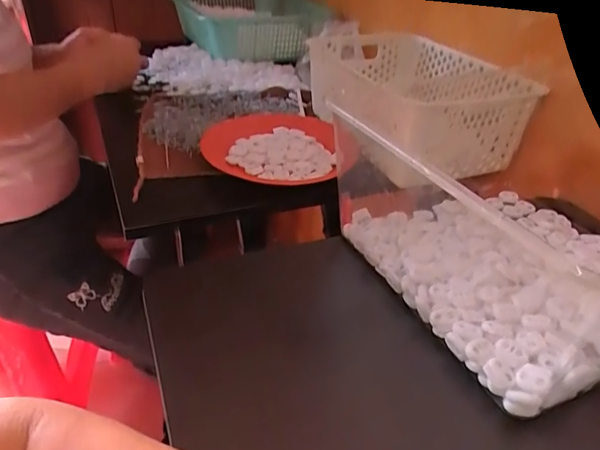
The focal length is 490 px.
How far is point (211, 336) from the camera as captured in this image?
463 mm

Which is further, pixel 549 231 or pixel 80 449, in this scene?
pixel 549 231

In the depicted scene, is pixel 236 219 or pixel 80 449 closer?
pixel 80 449

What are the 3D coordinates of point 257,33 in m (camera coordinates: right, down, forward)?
(-0.090, -0.411, 1.046)

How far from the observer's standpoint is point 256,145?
25.36 inches

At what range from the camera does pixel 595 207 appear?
0.753 m

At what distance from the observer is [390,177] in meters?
0.614

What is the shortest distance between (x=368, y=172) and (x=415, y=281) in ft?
0.666

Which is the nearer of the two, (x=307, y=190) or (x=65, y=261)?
(x=307, y=190)

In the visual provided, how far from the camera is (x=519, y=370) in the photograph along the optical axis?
33.4cm

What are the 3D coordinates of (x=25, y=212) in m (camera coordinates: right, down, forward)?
(-0.419, -0.020, 0.744)

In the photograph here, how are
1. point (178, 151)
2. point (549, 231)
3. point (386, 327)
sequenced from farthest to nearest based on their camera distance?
1. point (178, 151)
2. point (549, 231)
3. point (386, 327)

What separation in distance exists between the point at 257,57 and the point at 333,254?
2.432ft

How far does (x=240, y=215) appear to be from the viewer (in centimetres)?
54.8

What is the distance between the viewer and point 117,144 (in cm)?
84.2

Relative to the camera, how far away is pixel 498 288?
15.98 inches

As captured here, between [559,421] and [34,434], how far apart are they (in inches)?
12.89

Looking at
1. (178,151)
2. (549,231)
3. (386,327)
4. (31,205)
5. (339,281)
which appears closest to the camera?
(386,327)

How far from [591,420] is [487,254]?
0.157 m

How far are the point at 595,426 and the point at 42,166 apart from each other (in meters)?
0.826

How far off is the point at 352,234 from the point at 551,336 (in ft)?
0.634

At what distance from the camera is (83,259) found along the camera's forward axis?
0.788 metres
